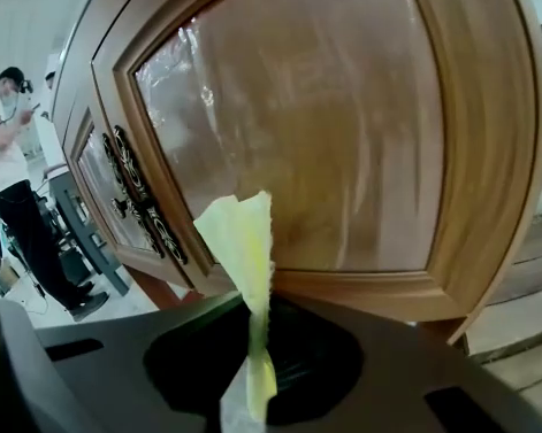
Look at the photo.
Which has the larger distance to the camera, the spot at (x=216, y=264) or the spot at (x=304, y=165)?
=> spot at (x=216, y=264)
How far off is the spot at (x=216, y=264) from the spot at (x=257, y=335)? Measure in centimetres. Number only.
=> 7.5
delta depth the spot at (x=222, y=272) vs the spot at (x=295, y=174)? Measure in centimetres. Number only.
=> 6.6
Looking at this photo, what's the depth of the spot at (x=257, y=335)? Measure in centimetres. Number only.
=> 9.8
